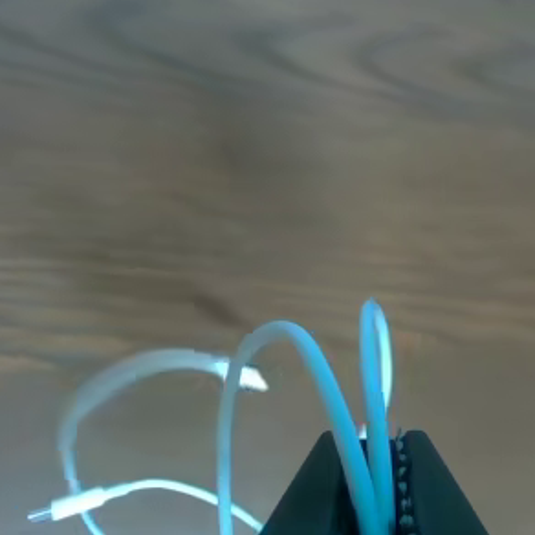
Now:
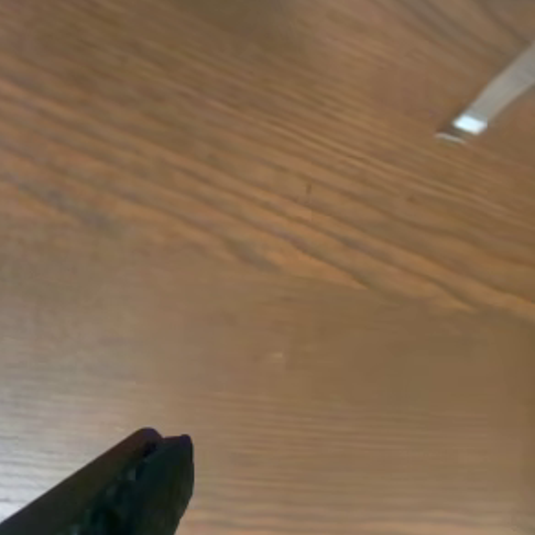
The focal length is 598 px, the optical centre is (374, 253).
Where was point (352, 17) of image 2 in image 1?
[369, 128]
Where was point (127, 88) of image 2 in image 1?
[213, 241]
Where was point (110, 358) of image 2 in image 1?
[254, 456]
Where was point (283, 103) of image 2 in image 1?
[334, 213]
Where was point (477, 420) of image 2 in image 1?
out of view
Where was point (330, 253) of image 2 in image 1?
[411, 322]
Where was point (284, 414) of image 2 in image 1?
hidden
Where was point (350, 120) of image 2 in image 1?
[394, 208]
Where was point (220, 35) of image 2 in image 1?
[271, 178]
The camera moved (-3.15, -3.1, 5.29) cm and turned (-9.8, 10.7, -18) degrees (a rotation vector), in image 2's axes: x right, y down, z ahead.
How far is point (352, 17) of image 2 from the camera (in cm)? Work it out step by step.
In image 1: (369, 128)
Lens distortion: small
With the camera's turn undone = (369, 128) rotated by (9.8, -10.7, 18) degrees = (313, 2)
Shift in x = 313 - 352 = -39 px
Pixels from centre = 313 - 374 = -61 px
Depth = (focal length * move right - pixels from centre * move ahead) / shift = (598 * (-3.15) - (-61) * 5.29) / (-39) = (-1883.7 - (-322.69)) / (-39) = -1561.01 / (-39) = 40.0 cm
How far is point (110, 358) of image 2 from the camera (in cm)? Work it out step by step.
In image 1: (254, 456)
Lens distortion: small
With the camera's turn undone = (254, 456) rotated by (9.8, -10.7, 18) degrees = (96, 293)
Shift in y = 293 - 358 = -65 px
Pixels from centre = 293 - 253 = 40 px
Depth = (focal length * move down - pixels from centre * move ahead) / shift = (598 * (-3.1) - 40 * 5.29) / (-65) = (-1853.8 - 211.6) / (-65) = -2065.4 / (-65) = 31.8 cm
